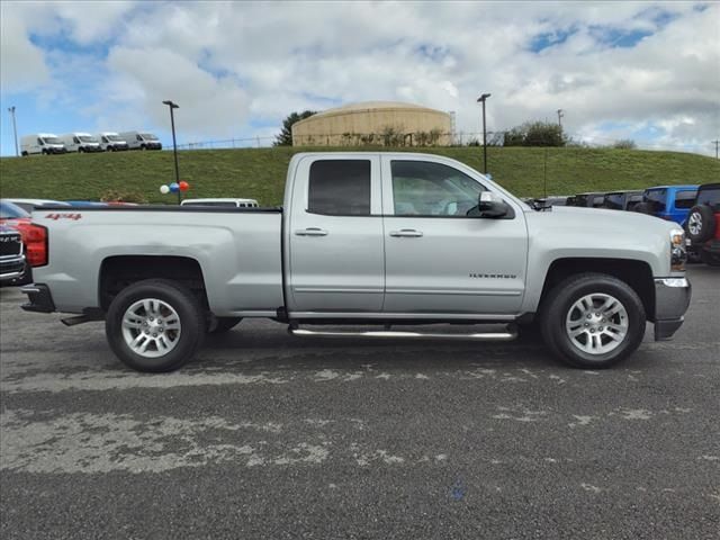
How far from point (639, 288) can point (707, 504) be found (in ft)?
8.66

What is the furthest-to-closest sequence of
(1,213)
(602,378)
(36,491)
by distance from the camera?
(1,213), (602,378), (36,491)

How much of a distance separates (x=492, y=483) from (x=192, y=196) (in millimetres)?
38284

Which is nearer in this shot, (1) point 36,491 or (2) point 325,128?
(1) point 36,491

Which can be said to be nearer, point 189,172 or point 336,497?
point 336,497

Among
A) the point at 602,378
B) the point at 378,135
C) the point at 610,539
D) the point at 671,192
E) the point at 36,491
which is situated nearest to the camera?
the point at 610,539

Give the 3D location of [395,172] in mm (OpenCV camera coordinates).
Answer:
(321, -880, 4918)

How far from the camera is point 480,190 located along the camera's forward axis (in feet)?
15.9

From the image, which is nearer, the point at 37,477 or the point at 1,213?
the point at 37,477

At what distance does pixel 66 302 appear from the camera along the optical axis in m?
4.90

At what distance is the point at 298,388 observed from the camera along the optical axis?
446 centimetres

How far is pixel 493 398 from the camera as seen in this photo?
4148mm

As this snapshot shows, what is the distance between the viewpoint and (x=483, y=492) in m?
2.84

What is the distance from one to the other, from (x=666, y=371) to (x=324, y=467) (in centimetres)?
329

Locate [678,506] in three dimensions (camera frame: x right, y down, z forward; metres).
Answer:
(1.57, 1.17, 2.68)

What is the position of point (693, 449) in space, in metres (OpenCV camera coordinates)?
(2.01, 1.08, 3.27)

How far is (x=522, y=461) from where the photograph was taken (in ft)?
10.4

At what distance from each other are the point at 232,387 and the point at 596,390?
9.66 feet

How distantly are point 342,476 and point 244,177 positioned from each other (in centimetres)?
4123

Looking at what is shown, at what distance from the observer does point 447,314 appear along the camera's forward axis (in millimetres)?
4848

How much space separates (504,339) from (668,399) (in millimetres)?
1311

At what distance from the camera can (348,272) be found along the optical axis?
478 cm

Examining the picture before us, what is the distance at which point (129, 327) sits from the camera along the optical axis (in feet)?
16.1
